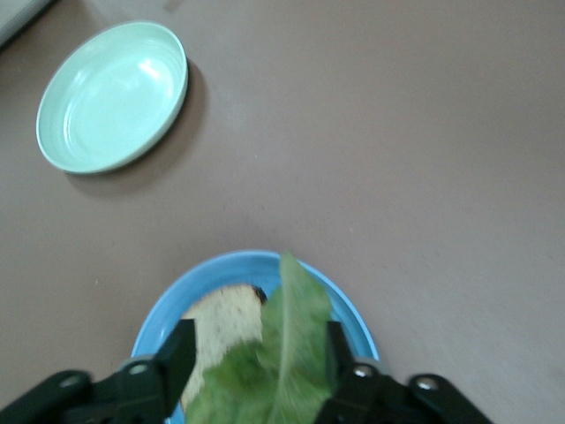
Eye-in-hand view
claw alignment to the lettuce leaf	Right by 0.0 in, then down by 2.4 in
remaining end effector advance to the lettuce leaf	2.3 in
